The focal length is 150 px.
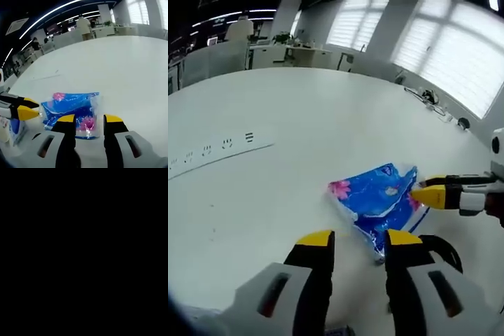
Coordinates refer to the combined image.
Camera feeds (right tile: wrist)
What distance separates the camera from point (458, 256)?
0.13 m

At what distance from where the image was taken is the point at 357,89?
21.28 inches

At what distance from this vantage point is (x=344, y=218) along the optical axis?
0.543ft

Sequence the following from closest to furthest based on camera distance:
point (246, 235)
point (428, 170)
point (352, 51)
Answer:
point (246, 235)
point (428, 170)
point (352, 51)

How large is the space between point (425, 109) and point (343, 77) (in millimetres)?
508

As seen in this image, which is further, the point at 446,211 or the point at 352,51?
the point at 352,51

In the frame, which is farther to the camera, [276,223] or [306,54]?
[306,54]

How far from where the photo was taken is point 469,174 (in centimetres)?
33.4

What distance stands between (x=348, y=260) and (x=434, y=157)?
0.34 m

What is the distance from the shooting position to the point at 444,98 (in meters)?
1.42

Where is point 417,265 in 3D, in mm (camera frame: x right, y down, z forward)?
(42, 55, 59)

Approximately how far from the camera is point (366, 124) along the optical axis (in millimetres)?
336

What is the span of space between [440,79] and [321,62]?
224.9 cm

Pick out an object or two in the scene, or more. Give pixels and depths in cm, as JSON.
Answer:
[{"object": "blue tissue pack", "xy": [377, 197], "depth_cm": 18.2}, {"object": "table", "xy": [272, 112], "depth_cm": 28.2}]

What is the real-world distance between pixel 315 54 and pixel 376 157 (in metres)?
3.01

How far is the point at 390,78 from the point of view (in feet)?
3.93

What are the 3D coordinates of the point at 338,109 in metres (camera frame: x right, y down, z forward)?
(0.003, -0.148, 0.356)

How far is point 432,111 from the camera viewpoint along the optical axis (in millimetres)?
768
